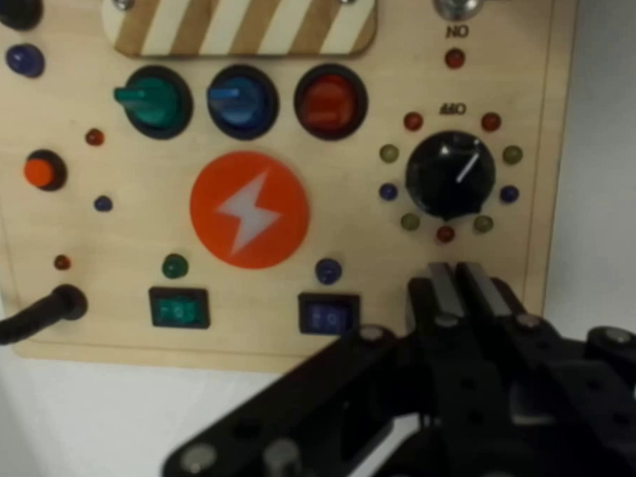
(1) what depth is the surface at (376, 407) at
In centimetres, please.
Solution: about 11.9 cm
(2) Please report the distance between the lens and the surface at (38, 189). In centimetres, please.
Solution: about 18.6 cm
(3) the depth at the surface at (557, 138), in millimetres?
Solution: about 147 mm
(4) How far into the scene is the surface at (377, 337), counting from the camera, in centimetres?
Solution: about 11.7 cm
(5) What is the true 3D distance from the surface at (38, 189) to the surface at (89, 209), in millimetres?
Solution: about 19 mm
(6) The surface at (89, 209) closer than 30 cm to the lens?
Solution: yes
